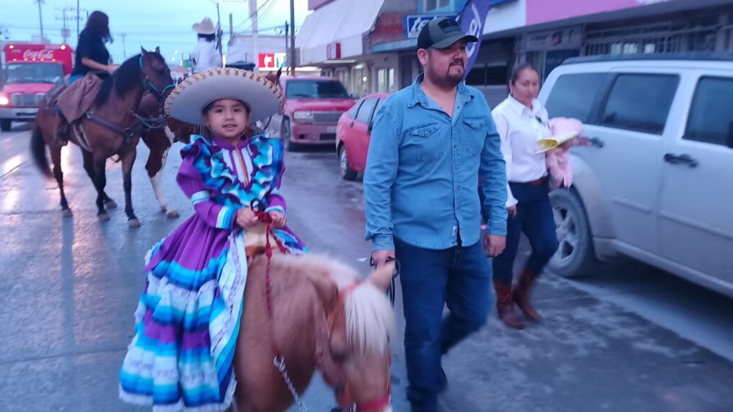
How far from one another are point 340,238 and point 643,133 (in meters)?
3.57

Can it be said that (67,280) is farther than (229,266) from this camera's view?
Yes

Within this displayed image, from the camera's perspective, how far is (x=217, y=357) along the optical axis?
8.22ft

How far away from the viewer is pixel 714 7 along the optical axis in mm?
9714

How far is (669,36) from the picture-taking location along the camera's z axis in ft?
35.5

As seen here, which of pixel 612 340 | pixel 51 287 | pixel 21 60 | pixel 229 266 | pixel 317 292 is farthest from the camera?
pixel 21 60

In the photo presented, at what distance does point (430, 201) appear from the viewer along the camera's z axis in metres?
3.06

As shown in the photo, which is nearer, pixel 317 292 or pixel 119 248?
pixel 317 292

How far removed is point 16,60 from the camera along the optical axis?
88.3ft

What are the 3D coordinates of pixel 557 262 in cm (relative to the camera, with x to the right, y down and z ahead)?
(181, 53, 615)

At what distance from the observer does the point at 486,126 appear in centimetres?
320

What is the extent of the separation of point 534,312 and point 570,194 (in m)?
1.35

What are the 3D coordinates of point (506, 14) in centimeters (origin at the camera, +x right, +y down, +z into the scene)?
(303, -413, 1397)

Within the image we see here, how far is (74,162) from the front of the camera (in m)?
14.7

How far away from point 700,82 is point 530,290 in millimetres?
1969

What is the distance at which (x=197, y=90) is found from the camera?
290 centimetres

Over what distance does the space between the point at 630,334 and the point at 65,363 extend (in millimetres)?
3949

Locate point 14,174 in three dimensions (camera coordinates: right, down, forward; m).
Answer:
(-6.87, -0.61, 12.44)

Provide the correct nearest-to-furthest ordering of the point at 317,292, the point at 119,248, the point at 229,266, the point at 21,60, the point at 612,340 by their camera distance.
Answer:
the point at 317,292, the point at 229,266, the point at 612,340, the point at 119,248, the point at 21,60

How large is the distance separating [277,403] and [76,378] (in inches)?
83.4

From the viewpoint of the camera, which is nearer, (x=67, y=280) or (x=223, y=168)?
(x=223, y=168)

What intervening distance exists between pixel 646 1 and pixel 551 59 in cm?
466

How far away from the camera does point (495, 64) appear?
17265mm
